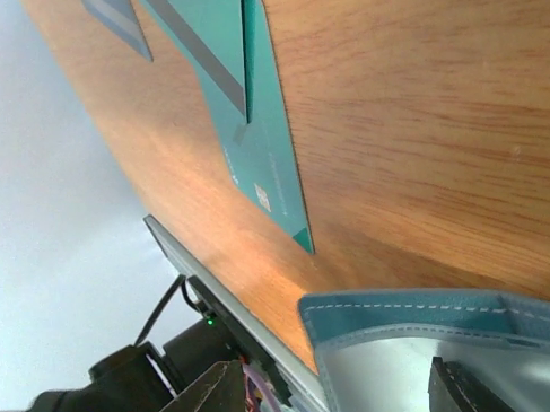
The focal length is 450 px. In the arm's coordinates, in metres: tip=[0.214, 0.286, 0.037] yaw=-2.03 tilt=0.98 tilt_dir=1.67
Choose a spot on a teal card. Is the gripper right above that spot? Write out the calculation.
Teal card: at (214, 18)
Going straight down, the gripper lands at: (398, 336)
Error right in the picture ≈ -0.081 m
Error up in the picture ≈ 0.040 m
Picture right, in the arm's axes = (cos(yaw), sin(yaw)) = (cos(-2.03), sin(-2.03)) = (-0.443, -0.896)
Picture up, in the arm's axes = (-sin(yaw), cos(yaw)) = (0.896, -0.443)
Move = error right × picture right + error up × picture up = -0.081 × (-0.443, -0.896) + 0.040 × (0.896, -0.443) = (0.072, 0.055) m
Target = tip + move = (0.214, 0.286) + (0.072, 0.055) = (0.286, 0.341) m
Distance to move = √(0.072² + 0.055²) = 0.091 m
Lined up (within 0.02 m)? 0.091 ≥ 0.02, so no
